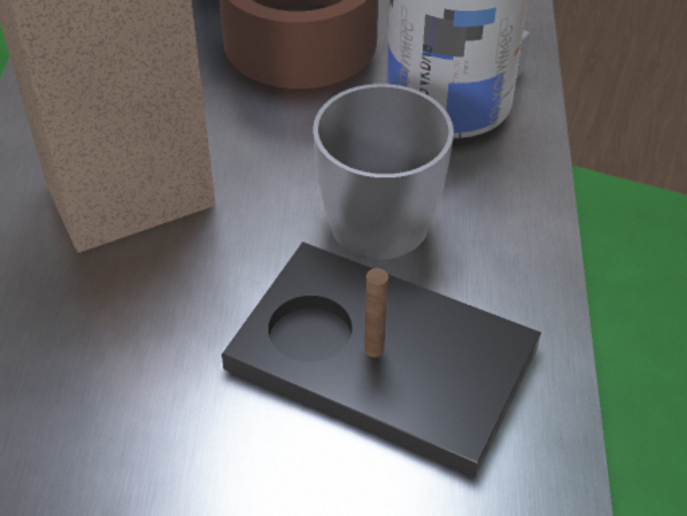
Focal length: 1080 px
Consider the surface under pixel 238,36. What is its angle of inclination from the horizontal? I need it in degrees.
90
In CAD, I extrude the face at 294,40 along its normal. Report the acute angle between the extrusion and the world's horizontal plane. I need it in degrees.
0
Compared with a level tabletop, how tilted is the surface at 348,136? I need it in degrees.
84
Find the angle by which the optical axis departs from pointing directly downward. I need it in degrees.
42
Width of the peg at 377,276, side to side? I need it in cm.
0.9
